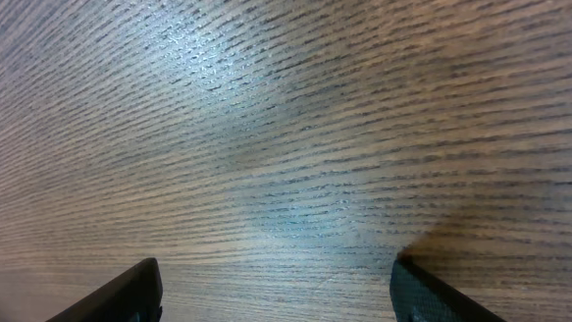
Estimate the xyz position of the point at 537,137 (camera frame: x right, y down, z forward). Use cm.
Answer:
(5.3, -0.5, 6.6)

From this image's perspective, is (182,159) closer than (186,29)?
No

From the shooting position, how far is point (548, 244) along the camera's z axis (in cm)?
7.6

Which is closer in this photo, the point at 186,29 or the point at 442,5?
the point at 442,5

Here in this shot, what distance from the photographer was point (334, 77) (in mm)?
77

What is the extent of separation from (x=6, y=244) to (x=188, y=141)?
0.218m

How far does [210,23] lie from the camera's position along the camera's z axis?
0.271ft

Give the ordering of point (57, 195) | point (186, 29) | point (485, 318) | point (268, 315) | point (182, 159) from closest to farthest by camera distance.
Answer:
point (485, 318)
point (186, 29)
point (182, 159)
point (268, 315)
point (57, 195)

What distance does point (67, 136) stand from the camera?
133 mm

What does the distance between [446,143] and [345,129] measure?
2.4cm

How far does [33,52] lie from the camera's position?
116mm

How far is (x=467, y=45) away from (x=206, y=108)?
70mm

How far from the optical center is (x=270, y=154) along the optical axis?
0.096 metres

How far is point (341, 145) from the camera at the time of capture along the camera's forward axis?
85 mm

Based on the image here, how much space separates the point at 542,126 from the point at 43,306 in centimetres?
34.8

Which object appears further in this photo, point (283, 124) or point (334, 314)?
point (334, 314)

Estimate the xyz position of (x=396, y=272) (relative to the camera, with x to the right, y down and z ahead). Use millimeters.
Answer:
(33, 33, 93)

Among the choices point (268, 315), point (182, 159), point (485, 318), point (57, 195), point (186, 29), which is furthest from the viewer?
point (57, 195)

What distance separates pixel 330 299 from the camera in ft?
0.382

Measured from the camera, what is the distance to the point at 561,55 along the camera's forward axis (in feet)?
0.192

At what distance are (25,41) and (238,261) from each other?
11.4 cm

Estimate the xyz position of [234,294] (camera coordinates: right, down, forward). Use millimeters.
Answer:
(-22, 58, 139)

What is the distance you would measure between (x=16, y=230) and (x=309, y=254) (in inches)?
8.25
